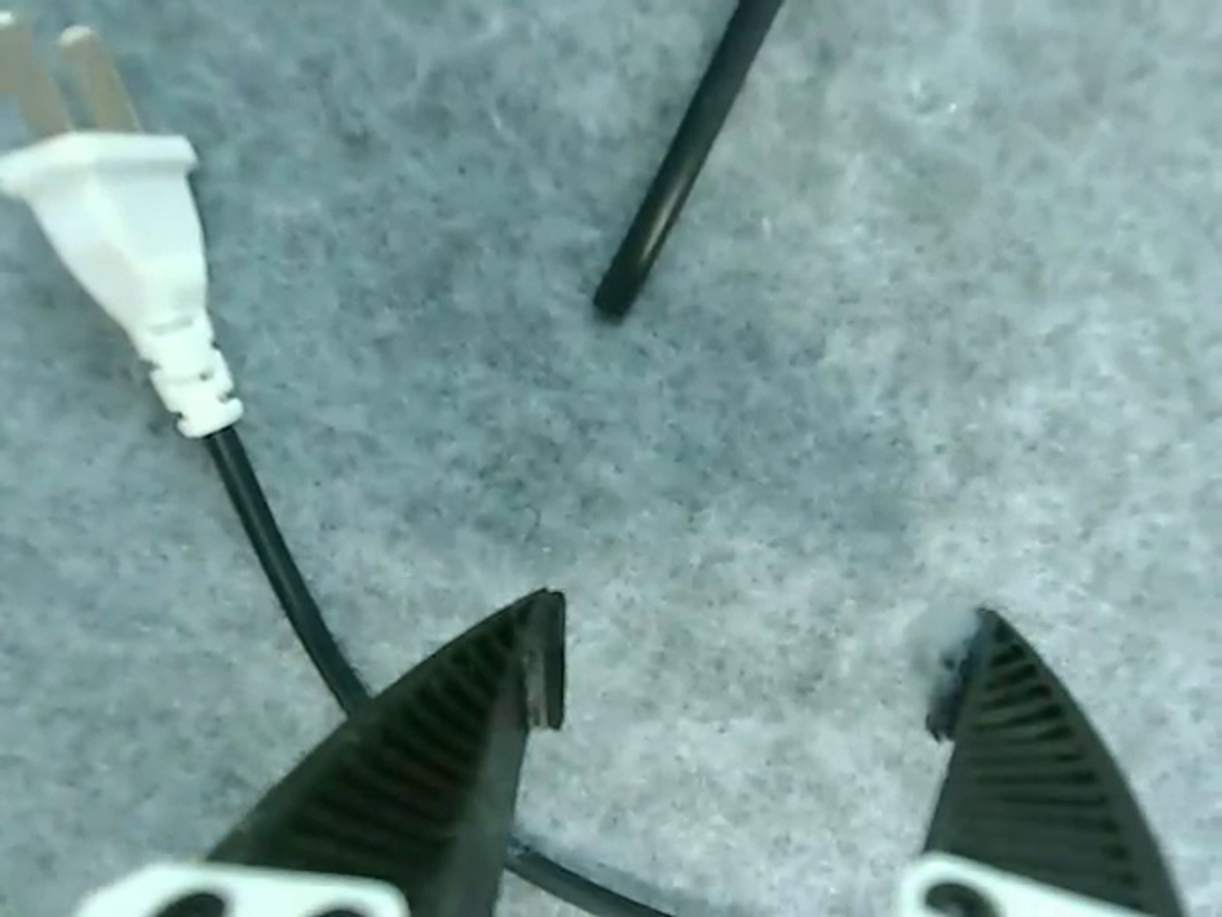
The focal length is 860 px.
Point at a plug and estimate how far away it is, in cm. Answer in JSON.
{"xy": [107, 191], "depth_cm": 10.2}
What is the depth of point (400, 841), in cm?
8.2
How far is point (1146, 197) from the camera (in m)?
0.124
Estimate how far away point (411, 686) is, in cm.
10.1
